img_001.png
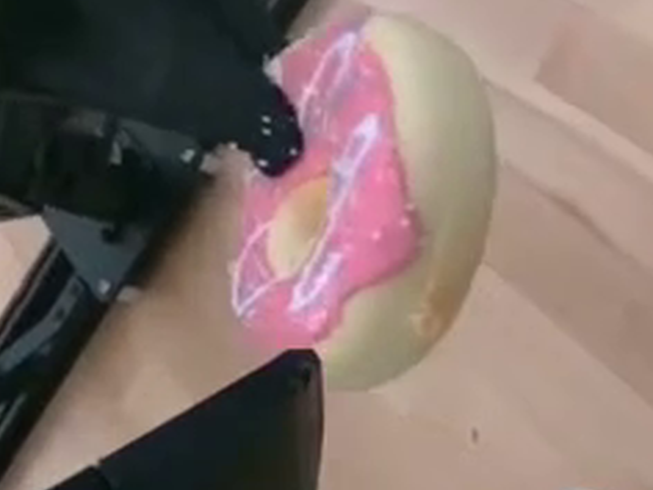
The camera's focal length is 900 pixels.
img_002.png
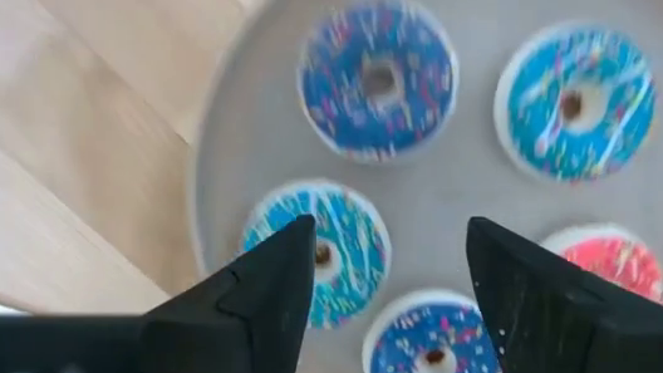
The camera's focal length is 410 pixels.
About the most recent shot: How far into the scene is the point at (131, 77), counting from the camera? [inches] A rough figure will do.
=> approximately 6 inches
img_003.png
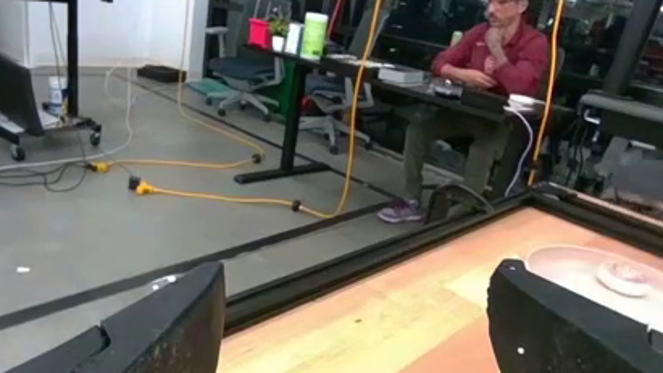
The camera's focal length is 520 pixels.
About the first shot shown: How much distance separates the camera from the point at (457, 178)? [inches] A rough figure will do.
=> approximately 7 inches
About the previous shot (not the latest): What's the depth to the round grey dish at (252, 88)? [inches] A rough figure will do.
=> approximately 5 inches
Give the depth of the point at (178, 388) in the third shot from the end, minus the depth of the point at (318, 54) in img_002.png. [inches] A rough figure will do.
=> 19 inches
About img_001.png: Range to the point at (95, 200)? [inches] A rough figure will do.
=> approximately 24 inches
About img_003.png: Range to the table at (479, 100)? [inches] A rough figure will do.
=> approximately 79 inches
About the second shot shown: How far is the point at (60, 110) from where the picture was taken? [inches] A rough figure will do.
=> approximately 6 inches
